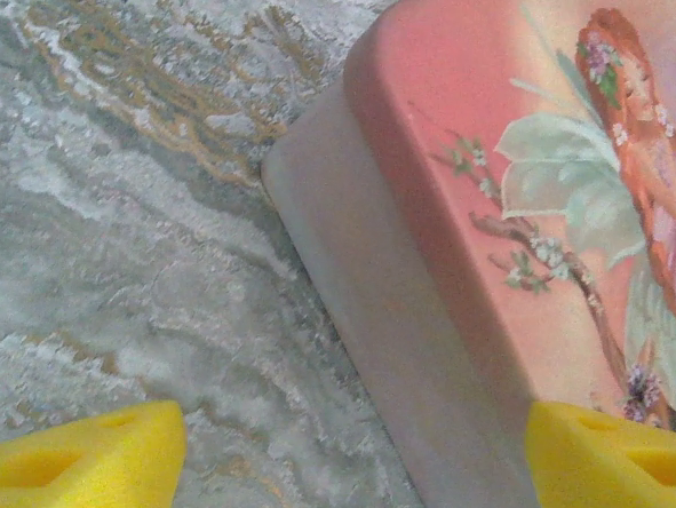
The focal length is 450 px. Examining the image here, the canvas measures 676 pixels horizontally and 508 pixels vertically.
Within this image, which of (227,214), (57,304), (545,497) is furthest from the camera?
(227,214)

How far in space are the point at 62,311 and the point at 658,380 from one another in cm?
16.1

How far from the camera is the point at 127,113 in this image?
0.142 meters

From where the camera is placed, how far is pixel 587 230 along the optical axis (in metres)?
0.101

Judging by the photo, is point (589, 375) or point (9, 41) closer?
point (589, 375)

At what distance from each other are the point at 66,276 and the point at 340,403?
9.8cm

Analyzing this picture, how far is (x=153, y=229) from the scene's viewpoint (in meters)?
0.142

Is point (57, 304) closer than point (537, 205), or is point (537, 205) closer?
point (537, 205)

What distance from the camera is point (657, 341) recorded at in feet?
0.360

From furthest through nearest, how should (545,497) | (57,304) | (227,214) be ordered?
(227,214) > (57,304) > (545,497)

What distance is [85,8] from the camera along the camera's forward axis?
0.140 metres

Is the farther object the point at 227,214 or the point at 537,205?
the point at 227,214

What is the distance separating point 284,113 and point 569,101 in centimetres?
9.8

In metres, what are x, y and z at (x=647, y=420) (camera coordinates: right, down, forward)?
(0.074, 0.040, 0.104)

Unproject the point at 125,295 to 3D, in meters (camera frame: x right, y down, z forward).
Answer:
(-0.064, 0.013, 0.137)

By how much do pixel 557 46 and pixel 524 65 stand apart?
0.014m

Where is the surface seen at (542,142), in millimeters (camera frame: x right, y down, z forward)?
(45, -24, 96)

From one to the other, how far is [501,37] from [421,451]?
126 millimetres

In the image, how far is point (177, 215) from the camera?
0.146 m

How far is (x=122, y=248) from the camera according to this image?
0.452 feet

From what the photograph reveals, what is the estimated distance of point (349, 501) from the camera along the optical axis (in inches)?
6.33

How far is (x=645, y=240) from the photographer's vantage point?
11.1 cm

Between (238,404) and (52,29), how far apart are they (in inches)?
5.07
